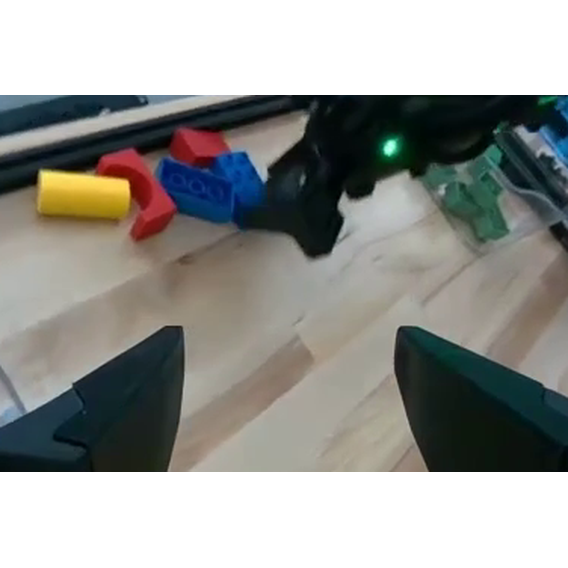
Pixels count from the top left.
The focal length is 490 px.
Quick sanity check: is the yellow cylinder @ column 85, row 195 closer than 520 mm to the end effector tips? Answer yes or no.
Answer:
Yes.
